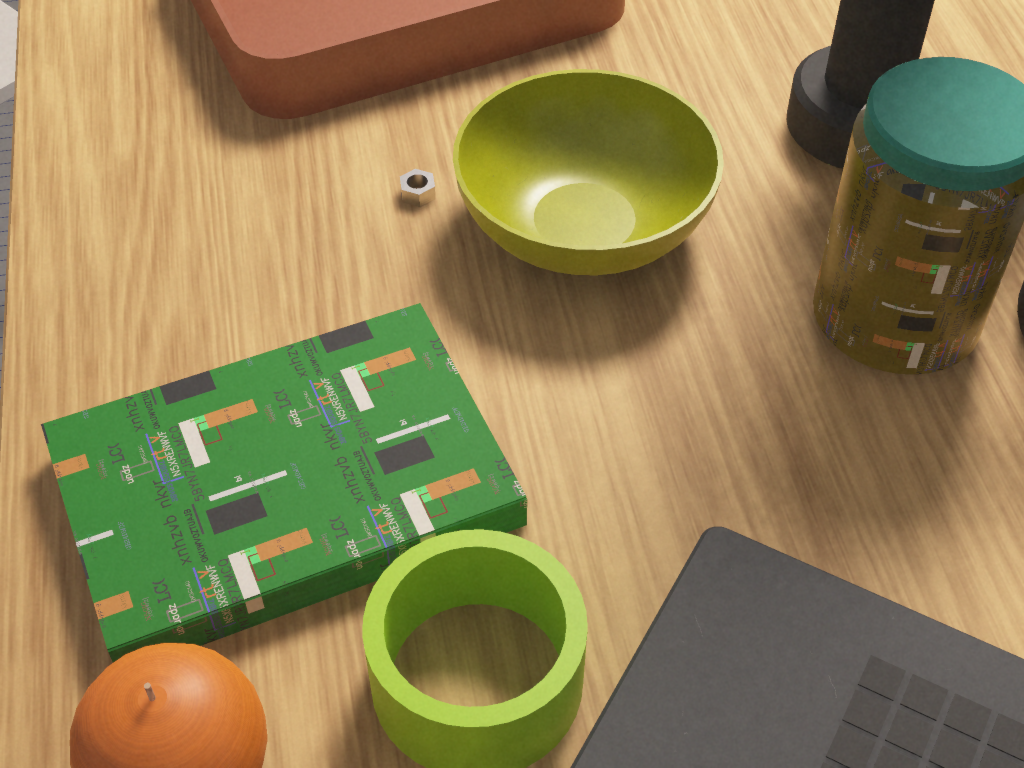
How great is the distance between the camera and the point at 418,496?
0.667 m

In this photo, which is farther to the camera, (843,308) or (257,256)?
(257,256)

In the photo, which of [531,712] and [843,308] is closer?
[531,712]

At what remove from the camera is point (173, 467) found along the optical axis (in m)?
0.678

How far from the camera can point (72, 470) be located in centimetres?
67.7

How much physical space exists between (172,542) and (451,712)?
0.165 meters

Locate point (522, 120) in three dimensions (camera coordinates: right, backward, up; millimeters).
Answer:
(6, -828, 152)

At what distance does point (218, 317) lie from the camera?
770 millimetres

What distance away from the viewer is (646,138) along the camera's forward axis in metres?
0.829

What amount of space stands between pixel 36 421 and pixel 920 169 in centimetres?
44.7

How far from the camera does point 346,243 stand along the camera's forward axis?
2.642ft

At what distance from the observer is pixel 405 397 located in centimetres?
70.5

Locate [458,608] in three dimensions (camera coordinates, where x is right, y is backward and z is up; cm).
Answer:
(-2.4, -65.5, -10.3)

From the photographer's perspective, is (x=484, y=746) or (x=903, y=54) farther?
(x=903, y=54)

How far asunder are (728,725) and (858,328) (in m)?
0.227

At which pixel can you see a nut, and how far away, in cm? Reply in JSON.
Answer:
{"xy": [415, 182], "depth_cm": 83.2}

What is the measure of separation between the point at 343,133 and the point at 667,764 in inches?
17.50

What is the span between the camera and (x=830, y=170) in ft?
2.769
